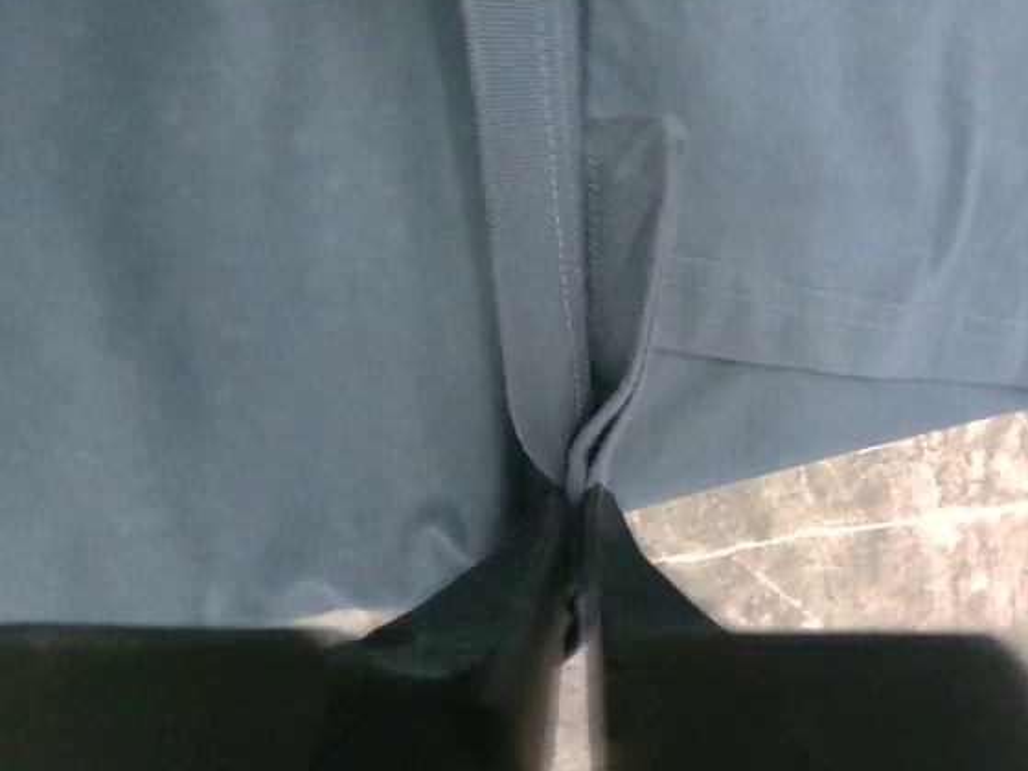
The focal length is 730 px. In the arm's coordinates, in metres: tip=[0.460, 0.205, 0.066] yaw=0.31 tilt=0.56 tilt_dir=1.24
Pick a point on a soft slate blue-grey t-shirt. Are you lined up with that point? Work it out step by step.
Soft slate blue-grey t-shirt: at (365, 245)
Where the gripper would land: (557, 472)
Error right in the picture ~ -0.033 m
Error up in the picture ~ 0.047 m
Picture right, in the arm's axes = (cos(yaw), sin(yaw)) = (cos(0.31), sin(0.31)) = (0.952, 0.305)
Picture up, in the arm's axes = (-sin(yaw), cos(yaw)) = (-0.305, 0.952)
Move = error right * picture right + error up * picture up = -0.033 * (0.952, 0.305) + 0.047 * (-0.305, 0.952) = (-0.046, 0.035) m
New position = tip + move = (0.460, 0.205) + (-0.046, 0.035) = (0.414, 0.240) m
Length of the move = sqrt((-0.046)**2 + 0.035**2) = 0.058 m
Lined up (within 0.02 m)? 0.058 >= 0.02, so no
